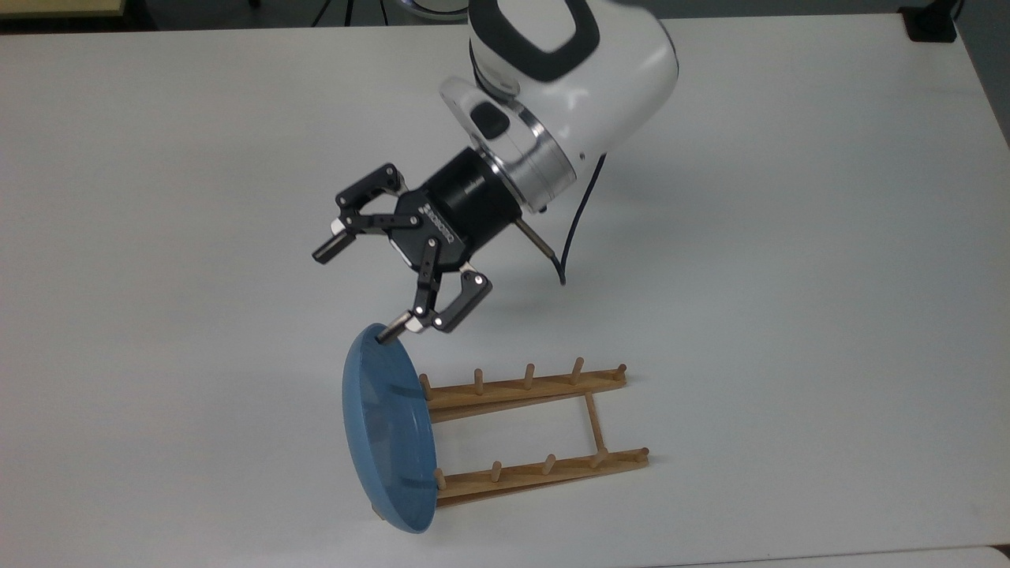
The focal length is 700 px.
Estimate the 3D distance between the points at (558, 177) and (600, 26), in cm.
12.5
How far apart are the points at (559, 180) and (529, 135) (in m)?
0.048
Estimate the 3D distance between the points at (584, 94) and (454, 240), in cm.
15.7
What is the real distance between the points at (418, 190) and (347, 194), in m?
0.061
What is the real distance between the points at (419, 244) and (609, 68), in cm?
21.0
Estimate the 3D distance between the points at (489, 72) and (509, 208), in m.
0.139
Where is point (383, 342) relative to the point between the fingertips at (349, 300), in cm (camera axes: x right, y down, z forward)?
3.2, 3.4, -1.7
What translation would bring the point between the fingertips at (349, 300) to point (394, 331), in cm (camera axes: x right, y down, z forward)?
4.2, 2.5, -1.9
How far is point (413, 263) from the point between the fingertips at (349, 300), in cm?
6.5
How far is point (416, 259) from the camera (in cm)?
58.4
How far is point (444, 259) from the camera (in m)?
0.582
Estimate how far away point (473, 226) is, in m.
0.568
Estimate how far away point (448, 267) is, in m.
0.582
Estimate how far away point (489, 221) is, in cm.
57.3
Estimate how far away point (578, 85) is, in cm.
56.2
